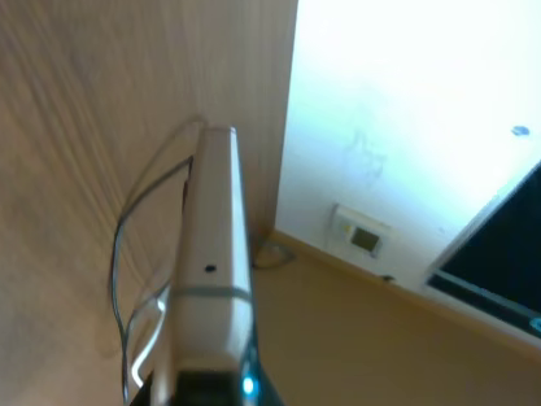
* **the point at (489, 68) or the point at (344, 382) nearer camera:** the point at (489, 68)
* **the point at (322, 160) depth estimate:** 83.2 centimeters
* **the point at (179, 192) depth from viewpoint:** 50.6 centimeters
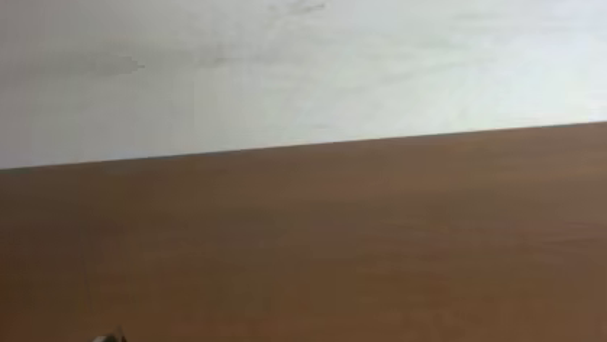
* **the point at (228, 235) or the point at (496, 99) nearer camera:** the point at (228, 235)
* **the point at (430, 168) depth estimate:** 52.6 centimeters
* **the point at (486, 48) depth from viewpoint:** 55.3 centimeters
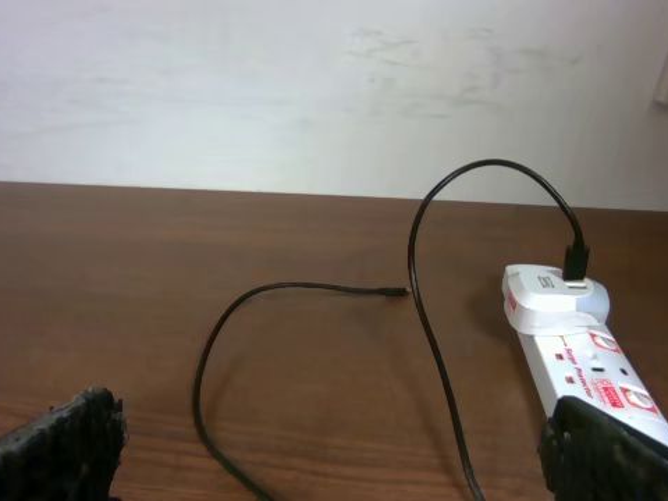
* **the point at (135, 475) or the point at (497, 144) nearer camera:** the point at (135, 475)
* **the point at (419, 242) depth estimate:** 51.2 centimeters
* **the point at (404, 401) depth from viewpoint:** 31.4 centimeters
